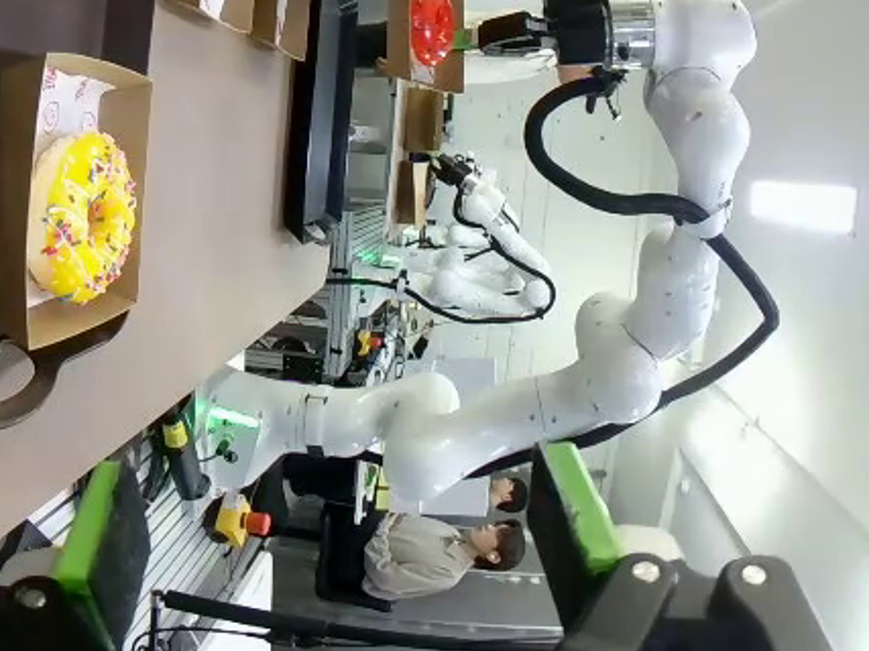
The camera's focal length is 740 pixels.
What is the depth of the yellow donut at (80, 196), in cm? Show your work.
Real size ≈ 9.3 cm
Edge pixels: (75, 302), (89, 133)
Size in pixels = sqrt((89 - 75)^2 + (302 - 133)^2) = 170 px
Distance from the camera = focal length * real size / size in pixels = 740 * 9.3 / 170 = 40.5 cm
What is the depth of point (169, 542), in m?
0.99
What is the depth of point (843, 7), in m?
2.76
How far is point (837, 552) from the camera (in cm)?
225.3
